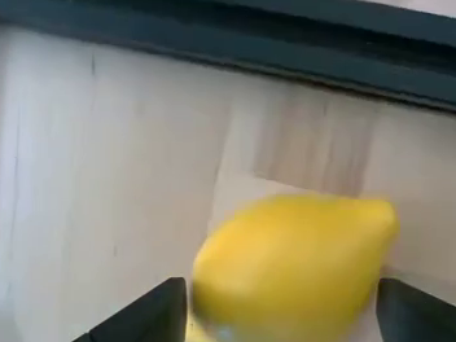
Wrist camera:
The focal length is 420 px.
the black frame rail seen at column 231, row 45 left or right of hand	Left.
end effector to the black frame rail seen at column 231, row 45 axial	2.6 cm.
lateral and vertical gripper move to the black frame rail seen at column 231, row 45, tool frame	Left by 1.7 cm; up by 6.1 cm.
